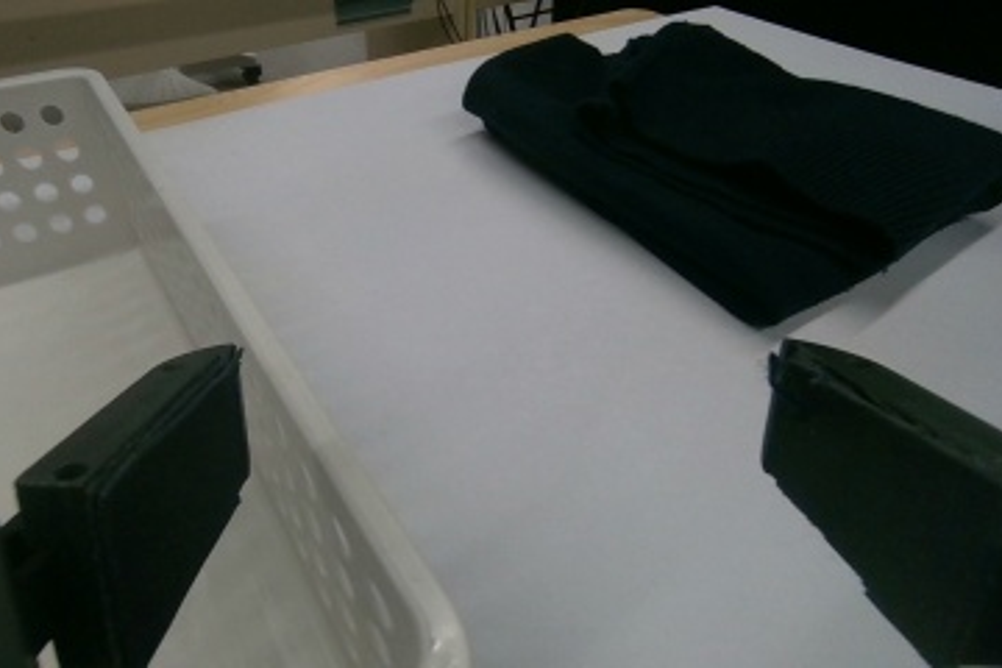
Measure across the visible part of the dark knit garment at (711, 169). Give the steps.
Actual span ≈ 24.9 cm
Endpoints: (468, 82), (916, 243)
Span in pixels = √((916 − 468)² + (243 − 82)²) = 476 px
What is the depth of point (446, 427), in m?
0.22
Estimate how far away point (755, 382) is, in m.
0.24
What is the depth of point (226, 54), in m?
1.39
